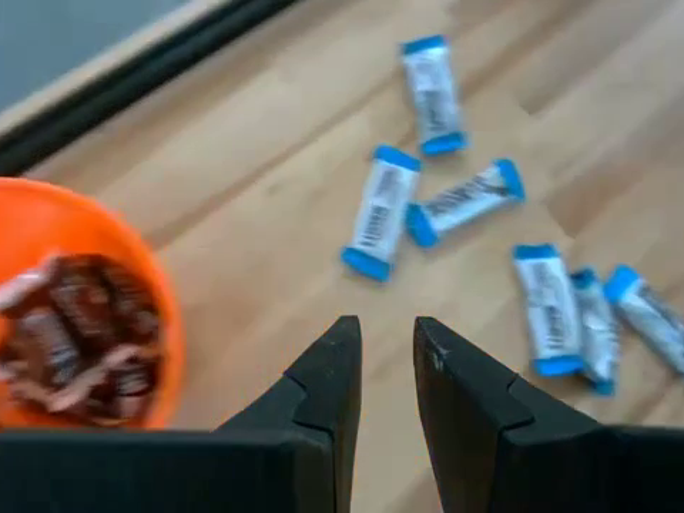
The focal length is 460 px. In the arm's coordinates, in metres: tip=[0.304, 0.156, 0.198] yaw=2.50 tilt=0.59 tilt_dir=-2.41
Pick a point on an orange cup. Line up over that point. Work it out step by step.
Orange cup: pixel (20, 335)
Where the gripper would land: (325, 359)
Error right in the picture ≈ -0.176 m
Error up in the picture ≈ 0.012 m
Picture right, in the arm's axes = (cos(yaw), sin(yaw)) = (cos(2.50), sin(2.50)) = (-0.801, 0.598)
Picture up, in the arm's axes = (-sin(yaw), cos(yaw)) = (-0.598, -0.801)
Move = error right · picture right + error up · picture up = -0.176 · (-0.801, 0.598) + 0.012 · (-0.598, -0.801) = (0.134, -0.115) m
Goal = tip + move = (0.304, 0.156) + (0.134, -0.115) = (0.438, 0.041) m
Length of the move = √(0.134² + (-0.115)²) = 0.177 m
Lined up to begin with (within 0.02 m)? 0.177 ≥ 0.02, so no
